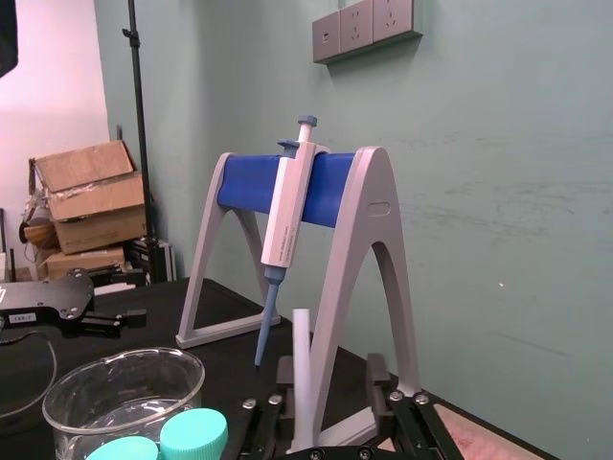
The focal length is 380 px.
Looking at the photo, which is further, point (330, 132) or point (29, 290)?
point (330, 132)

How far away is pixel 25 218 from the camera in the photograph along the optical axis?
1.76m

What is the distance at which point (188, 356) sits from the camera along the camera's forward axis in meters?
0.28

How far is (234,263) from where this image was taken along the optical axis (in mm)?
1351

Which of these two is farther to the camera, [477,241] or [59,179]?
[59,179]

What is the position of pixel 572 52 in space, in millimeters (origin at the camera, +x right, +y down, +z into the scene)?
(361, -253, 514)

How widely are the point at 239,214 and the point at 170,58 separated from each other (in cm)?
125.1

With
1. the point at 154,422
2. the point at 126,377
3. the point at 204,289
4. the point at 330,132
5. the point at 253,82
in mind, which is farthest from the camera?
the point at 253,82

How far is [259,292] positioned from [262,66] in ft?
2.23

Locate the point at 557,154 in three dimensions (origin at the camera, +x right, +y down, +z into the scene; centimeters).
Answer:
(36.0, -11.8, 54.3)

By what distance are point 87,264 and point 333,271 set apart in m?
1.63

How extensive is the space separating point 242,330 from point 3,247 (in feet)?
7.43

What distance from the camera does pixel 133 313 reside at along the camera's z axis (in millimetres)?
387

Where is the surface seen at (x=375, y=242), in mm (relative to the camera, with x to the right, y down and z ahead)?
(58, 6, 334)

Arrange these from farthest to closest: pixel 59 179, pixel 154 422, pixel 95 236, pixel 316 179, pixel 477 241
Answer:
1. pixel 95 236
2. pixel 59 179
3. pixel 477 241
4. pixel 316 179
5. pixel 154 422

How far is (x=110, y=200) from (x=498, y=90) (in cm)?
159.6

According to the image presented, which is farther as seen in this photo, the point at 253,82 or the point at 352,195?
the point at 253,82

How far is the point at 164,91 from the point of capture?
1.60 m

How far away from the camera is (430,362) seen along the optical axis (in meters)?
0.76

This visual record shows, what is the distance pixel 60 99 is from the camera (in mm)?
2194

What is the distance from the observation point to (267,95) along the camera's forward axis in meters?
1.05

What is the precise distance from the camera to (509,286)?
61.9cm

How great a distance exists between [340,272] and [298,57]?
0.79 m
